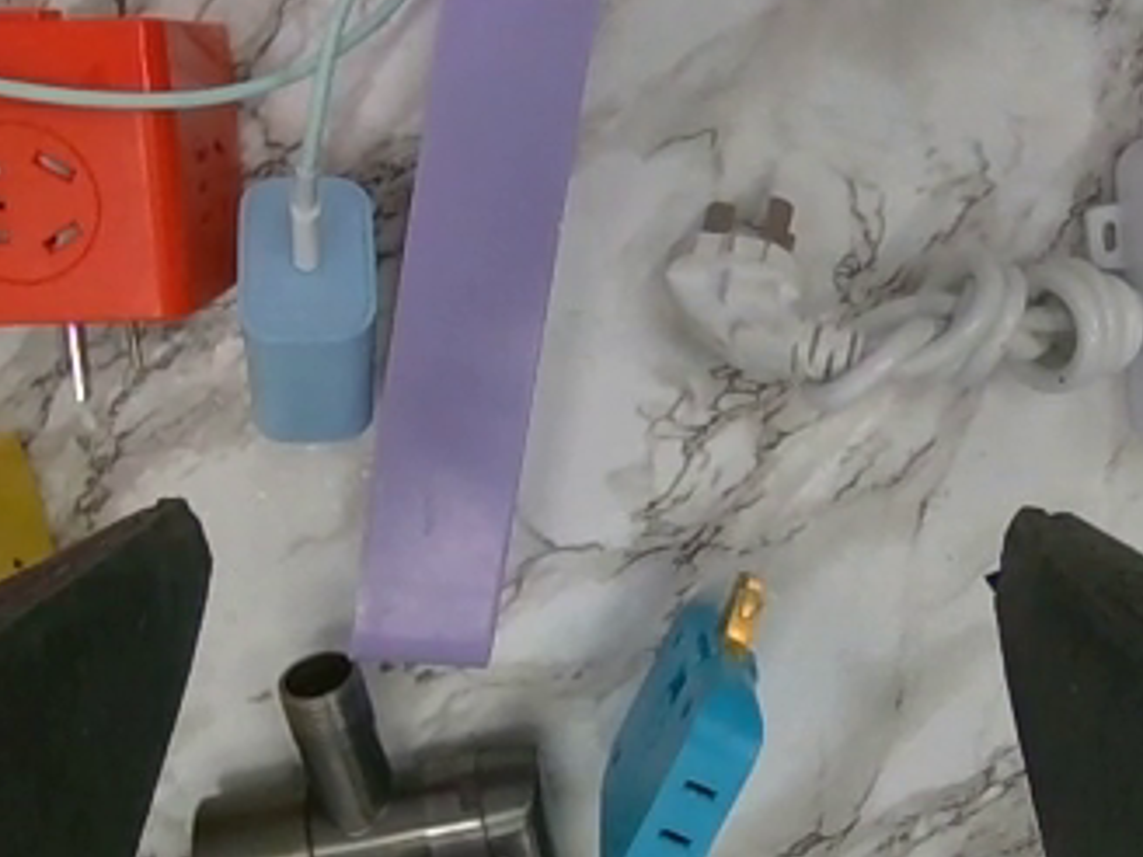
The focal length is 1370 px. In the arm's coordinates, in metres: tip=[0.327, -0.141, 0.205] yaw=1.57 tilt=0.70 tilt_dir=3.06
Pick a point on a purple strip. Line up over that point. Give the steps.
Purple strip: at (520, 15)
Where the gripper would land: (588, 317)
Offset right in the picture ≈ -0.013 m
Offset up in the picture ≈ 0.068 m
Picture right, in the arm's axes = (cos(yaw), sin(yaw)) = (cos(1.57), sin(1.57)) = (0.001, 1.000)
Picture up, in the arm's axes = (-sin(yaw), cos(yaw)) = (-1.000, 0.001)
Move = offset right × picture right + offset up × picture up = -0.013 × (0.001, 1.000) + 0.068 × (-1.000, 0.001) = (-0.068, -0.013) m
New position = tip + move = (0.327, -0.141) + (-0.068, -0.013) = (0.259, -0.154) m
Length of the move = √((-0.068)² + (-0.013)²) = 0.069 m
Lined up already (within 0.02 m)? 0.069 ≥ 0.02, so no
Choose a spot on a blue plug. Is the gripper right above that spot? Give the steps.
Blue plug: at (691, 740)
Where the gripper would land: (588, 317)
Offset right in the picture ≈ 0.020 m
Offset up in the picture ≈ -0.084 m
Picture right, in the arm's axes = (cos(yaw), sin(yaw)) = (cos(1.57), sin(1.57)) = (0.001, 1.000)
Picture up, in the arm's axes = (-sin(yaw), cos(yaw)) = (-1.000, 0.001)
Move = offset right × picture right + offset up × picture up = 0.020 × (0.001, 1.000) + (-0.084) × (-1.000, 0.001) = (0.084, 0.020) m
New position = tip + move = (0.327, -0.141) + (0.084, 0.020) = (0.411, -0.121) m
Length of the move = √(0.084² + 0.020²) = 0.086 m
Lined up (within 0.02 m)? 0.086 ≥ 0.02, so no
